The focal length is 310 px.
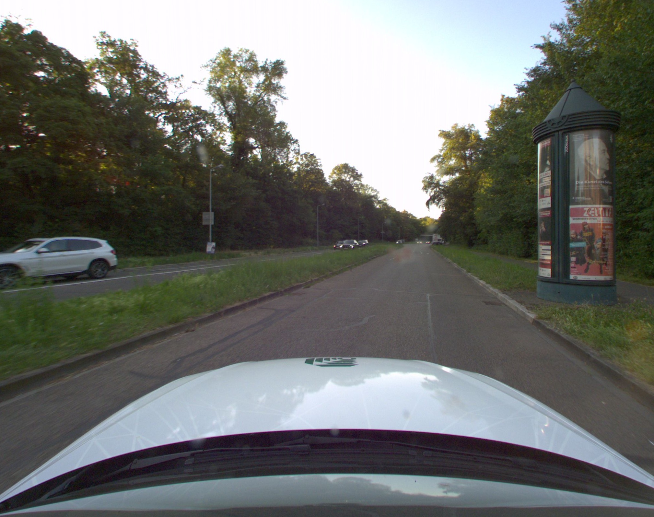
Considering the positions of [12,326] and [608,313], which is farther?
[608,313]

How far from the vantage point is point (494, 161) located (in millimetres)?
21336

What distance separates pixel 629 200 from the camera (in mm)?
11980

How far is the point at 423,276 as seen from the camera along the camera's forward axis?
14005 millimetres

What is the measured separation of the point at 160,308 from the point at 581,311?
7651 millimetres

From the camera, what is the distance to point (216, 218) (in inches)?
1229

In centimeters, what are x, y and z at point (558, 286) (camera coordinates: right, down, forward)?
(552, 65, 756)

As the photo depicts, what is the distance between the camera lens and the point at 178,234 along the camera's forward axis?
2744 centimetres

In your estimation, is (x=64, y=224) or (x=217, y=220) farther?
(x=217, y=220)

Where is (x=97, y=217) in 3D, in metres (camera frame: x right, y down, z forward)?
(-15.74, -2.78, 21.30)

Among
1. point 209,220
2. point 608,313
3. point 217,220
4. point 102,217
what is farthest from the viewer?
point 217,220

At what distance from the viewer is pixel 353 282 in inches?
468

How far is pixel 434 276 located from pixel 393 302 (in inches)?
252

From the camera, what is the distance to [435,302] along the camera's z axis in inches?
321

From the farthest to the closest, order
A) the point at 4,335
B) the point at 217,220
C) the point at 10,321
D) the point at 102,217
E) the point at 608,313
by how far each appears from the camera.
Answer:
the point at 217,220 > the point at 102,217 > the point at 608,313 > the point at 10,321 > the point at 4,335

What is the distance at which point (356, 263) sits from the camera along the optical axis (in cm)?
2003

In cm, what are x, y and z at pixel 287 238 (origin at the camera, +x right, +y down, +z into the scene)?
(-623, -312, 4931)

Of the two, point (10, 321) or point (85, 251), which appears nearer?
point (10, 321)

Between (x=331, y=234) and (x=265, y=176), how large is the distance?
110 ft

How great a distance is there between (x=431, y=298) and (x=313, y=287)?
3849mm

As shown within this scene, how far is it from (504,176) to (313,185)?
4445 cm

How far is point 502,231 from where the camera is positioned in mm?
28948

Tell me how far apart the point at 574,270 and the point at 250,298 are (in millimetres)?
7720
